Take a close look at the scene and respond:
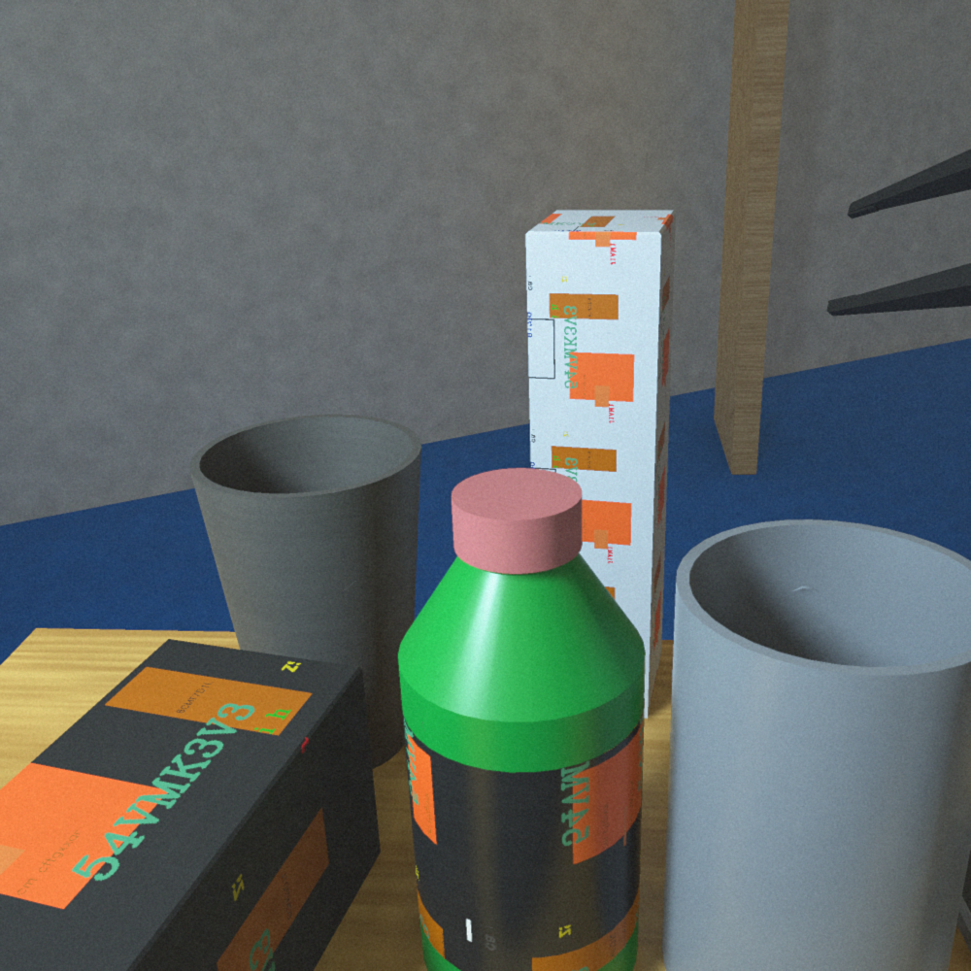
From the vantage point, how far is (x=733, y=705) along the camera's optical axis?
220 mm

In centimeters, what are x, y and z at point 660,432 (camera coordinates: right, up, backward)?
(6.0, 1.8, -35.3)

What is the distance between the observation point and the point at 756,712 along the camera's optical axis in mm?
216

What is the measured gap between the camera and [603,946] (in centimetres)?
25.8

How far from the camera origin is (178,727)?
27.1 centimetres

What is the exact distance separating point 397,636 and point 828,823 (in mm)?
164

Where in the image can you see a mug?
(818, 753)

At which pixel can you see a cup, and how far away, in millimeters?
[319,546], 311 millimeters

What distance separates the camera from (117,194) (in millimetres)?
2510

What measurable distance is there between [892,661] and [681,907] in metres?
0.083

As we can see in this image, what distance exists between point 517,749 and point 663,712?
169 millimetres

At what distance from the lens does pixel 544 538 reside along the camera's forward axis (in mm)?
225

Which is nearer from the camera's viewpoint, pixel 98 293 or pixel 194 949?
pixel 194 949

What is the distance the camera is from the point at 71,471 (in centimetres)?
268.9

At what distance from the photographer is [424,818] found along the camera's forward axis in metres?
0.252

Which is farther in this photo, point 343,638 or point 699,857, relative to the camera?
point 343,638

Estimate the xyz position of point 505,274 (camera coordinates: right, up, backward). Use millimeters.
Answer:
(58, 618, -3018)

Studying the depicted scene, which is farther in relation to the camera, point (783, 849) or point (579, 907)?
point (579, 907)

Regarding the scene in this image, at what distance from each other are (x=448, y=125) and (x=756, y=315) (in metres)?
0.976
